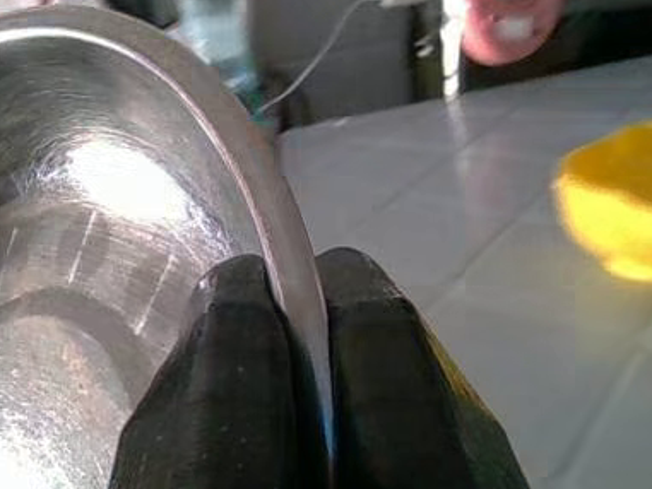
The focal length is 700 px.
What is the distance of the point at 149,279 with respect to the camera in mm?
137

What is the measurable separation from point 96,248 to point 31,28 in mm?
49

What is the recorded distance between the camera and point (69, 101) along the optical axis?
0.14 metres

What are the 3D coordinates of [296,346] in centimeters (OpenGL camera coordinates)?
(-0.3, -1.1, -7.4)

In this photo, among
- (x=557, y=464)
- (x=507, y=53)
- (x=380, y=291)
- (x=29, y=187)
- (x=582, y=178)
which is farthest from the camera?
(x=507, y=53)

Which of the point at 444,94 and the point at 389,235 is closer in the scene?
the point at 389,235

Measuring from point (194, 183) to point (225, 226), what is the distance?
0.01 m

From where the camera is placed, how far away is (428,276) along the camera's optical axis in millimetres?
431

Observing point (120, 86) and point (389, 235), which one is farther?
point (389, 235)

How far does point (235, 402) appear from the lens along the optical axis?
0.203 feet

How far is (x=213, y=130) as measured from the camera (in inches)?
3.65

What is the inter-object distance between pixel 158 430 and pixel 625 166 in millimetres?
417

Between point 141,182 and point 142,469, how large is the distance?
0.294ft

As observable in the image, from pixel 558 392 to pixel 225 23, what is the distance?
61.3cm

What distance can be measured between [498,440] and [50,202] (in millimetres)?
123

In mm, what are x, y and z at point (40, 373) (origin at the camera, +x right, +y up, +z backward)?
(-63, -28, -145)

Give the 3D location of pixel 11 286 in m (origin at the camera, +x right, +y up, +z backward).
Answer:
(-0.075, -0.010, -0.157)

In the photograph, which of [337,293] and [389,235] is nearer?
[337,293]

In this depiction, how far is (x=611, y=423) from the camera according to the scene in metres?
0.29

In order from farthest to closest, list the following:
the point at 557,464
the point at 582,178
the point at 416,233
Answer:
1. the point at 416,233
2. the point at 582,178
3. the point at 557,464

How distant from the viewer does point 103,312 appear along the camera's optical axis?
14.3cm

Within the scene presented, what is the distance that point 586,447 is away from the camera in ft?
0.91

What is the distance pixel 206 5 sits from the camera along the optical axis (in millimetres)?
778
